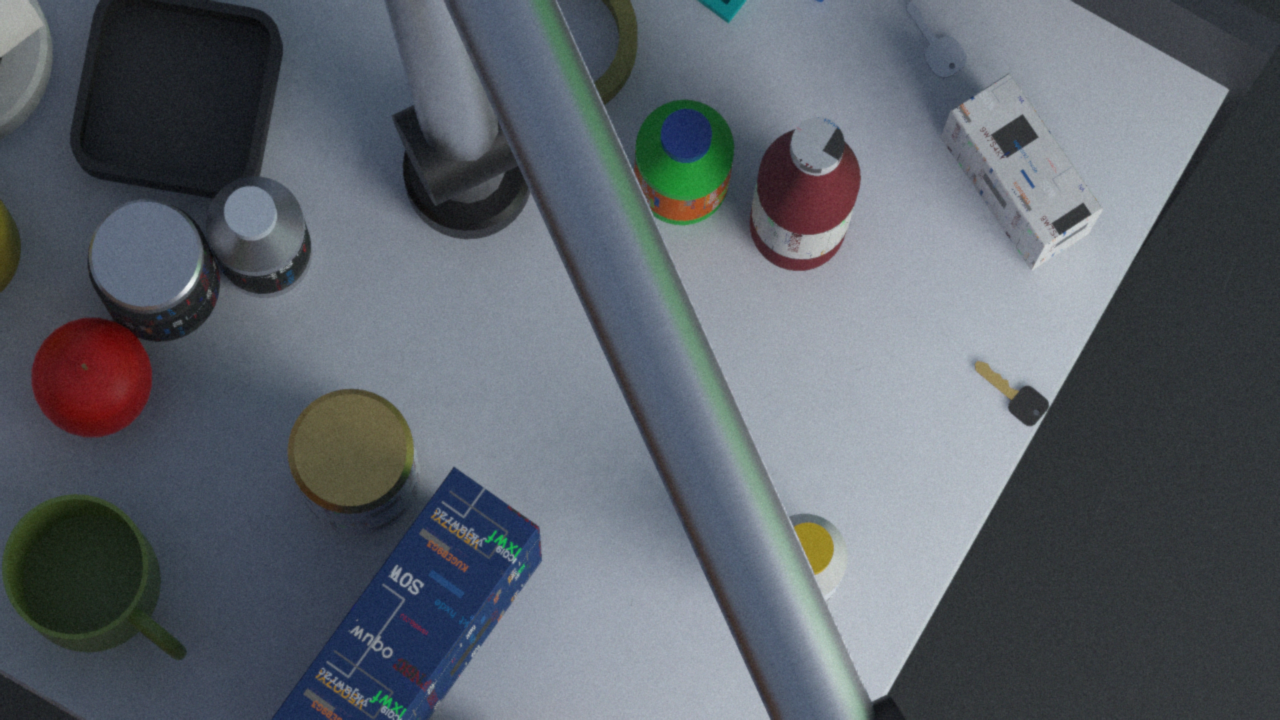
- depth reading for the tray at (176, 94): 2.7 m
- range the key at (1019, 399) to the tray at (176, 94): 0.6 m
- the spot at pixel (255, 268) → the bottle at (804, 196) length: 0.3 m
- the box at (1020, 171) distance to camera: 2.6 m
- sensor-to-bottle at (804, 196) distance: 2.5 m
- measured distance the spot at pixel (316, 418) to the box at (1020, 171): 0.4 m
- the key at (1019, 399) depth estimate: 2.6 m
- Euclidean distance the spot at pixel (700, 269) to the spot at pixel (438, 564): 0.3 m
